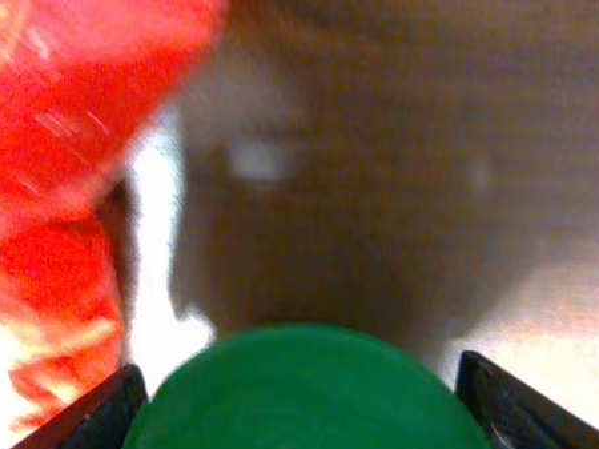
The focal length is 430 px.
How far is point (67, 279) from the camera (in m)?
0.079
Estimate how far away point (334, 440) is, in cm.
6.9
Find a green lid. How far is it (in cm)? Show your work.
Pixel: (302, 401)
Endpoints: (151, 403), (459, 403)
Span in pixels = 459 − 151 = 308 px
Actual span ≈ 5.5 cm
Distance = focal length × actual span / span in pixels = 430 × 5.5 / 308 = 7.7 cm
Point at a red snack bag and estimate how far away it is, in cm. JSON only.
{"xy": [19, 84], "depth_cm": 5.0}
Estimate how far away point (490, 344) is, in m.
0.103
